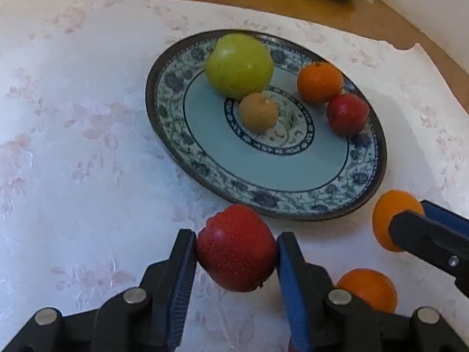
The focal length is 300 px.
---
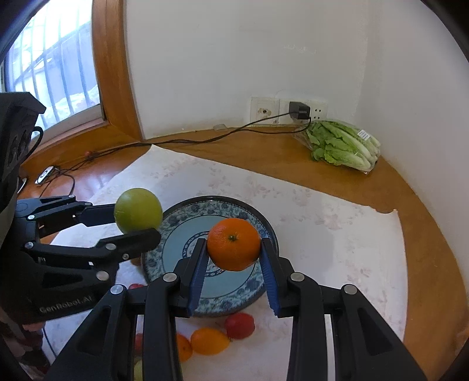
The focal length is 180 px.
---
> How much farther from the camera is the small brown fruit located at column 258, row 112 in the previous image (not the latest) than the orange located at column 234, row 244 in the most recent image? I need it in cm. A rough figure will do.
8
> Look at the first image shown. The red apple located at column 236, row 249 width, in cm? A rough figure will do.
3
